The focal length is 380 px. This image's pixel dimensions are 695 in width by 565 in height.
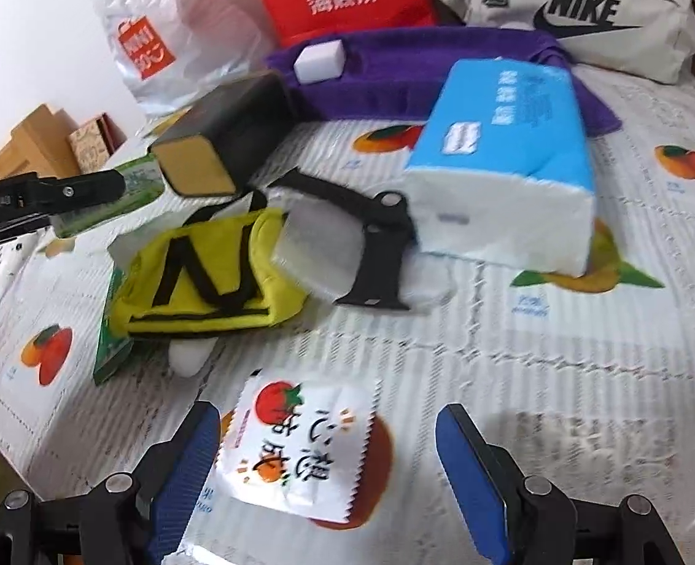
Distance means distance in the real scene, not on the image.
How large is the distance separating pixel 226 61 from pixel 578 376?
0.556 m

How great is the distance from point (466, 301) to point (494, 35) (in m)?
0.387

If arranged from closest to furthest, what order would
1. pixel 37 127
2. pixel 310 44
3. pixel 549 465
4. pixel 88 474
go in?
pixel 549 465 < pixel 88 474 < pixel 310 44 < pixel 37 127

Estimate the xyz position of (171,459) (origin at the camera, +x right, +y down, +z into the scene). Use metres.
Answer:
(-0.042, 0.042, 0.077)

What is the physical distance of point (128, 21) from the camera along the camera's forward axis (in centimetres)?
37.6

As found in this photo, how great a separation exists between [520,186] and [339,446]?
13.0 cm

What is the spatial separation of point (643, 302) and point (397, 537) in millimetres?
158

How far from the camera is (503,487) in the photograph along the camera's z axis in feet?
0.230

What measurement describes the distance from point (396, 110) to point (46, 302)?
1.226ft

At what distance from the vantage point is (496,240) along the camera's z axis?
6.81 inches

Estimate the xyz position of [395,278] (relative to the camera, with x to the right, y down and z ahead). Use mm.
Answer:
(23, -2, 180)

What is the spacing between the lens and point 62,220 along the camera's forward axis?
16.6 cm

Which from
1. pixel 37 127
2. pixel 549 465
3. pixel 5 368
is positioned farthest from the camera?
pixel 37 127

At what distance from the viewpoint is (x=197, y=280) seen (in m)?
0.190

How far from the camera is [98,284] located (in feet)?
0.882

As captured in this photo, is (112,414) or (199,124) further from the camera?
(199,124)

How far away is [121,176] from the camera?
183mm

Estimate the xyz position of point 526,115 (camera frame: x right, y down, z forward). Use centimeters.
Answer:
(9.2, -8.7, 16.5)

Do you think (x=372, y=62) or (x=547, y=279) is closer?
(x=547, y=279)

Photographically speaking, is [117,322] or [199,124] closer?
[117,322]

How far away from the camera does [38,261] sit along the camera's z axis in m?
0.345

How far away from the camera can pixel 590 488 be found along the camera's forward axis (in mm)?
104

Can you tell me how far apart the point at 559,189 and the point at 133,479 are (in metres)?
0.175
